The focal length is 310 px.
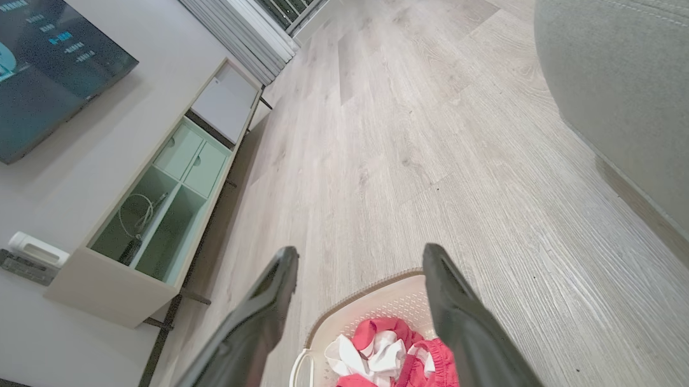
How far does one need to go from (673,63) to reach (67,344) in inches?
69.09

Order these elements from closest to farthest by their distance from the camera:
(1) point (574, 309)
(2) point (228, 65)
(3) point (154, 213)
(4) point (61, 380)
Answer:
(1) point (574, 309) → (4) point (61, 380) → (3) point (154, 213) → (2) point (228, 65)

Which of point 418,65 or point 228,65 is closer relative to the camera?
point 418,65

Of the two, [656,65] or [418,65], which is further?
[418,65]

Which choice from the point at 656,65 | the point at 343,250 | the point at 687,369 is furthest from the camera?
the point at 343,250

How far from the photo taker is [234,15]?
3.101 m

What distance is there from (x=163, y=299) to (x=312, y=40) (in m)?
2.999

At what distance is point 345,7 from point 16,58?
8.821 feet

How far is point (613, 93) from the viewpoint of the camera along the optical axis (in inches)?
10.83

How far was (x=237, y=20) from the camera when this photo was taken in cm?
312.8

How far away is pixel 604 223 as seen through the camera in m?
0.470

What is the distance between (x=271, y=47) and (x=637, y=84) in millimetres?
3494

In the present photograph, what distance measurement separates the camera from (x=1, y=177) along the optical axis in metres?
1.181

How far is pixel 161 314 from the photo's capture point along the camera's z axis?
1.531 m

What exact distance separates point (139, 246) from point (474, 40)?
1.454 meters

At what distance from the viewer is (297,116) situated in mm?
2113

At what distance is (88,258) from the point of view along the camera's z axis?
1.054 metres

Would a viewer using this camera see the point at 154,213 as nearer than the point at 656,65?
No

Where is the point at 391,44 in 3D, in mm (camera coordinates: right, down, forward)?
(247, -781, 1667)

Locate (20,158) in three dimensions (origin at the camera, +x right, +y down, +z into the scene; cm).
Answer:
(-123.5, -13.4, 121.0)

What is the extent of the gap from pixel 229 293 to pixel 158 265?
20.55 inches

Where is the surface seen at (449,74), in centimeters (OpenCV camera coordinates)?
(35.8, -40.7, 107.5)

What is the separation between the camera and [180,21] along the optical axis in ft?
9.244
